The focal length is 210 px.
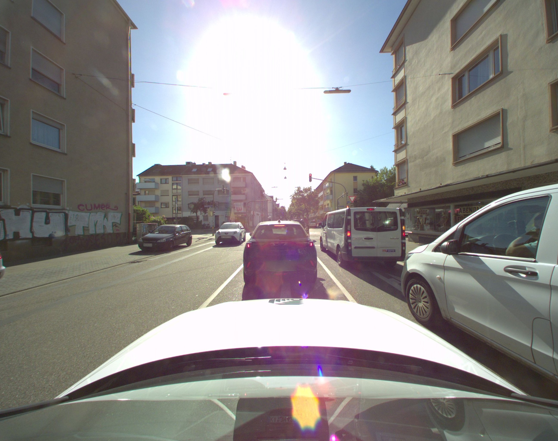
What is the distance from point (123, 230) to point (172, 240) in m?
5.04

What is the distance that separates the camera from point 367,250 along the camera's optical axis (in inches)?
249

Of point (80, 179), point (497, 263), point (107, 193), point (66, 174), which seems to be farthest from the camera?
point (107, 193)

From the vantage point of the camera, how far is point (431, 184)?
11656 mm

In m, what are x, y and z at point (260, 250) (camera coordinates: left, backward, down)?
(0.52, -4.73, 0.69)

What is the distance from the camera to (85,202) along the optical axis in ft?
37.5

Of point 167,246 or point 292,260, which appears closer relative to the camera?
point 292,260

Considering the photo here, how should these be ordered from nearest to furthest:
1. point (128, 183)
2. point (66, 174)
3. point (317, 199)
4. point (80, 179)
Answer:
point (66, 174)
point (80, 179)
point (128, 183)
point (317, 199)

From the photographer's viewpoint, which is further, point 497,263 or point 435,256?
point 435,256

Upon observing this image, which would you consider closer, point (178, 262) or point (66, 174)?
point (178, 262)

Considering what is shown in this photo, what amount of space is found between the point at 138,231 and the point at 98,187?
13.6 ft

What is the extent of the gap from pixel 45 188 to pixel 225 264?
380 inches

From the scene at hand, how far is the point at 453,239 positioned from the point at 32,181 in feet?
47.8

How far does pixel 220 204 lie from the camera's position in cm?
4762

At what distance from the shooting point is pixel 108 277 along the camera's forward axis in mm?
6164

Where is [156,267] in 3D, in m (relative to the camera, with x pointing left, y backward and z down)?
(4.46, -7.38, 1.68)

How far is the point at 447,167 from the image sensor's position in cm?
1054

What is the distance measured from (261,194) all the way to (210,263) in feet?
186

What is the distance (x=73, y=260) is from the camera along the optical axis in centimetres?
876

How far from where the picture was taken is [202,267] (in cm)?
708

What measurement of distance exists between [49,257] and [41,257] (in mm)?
507

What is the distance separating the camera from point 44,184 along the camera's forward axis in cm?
958

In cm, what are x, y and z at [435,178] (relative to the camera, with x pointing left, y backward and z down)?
(-833, -1137, -218)
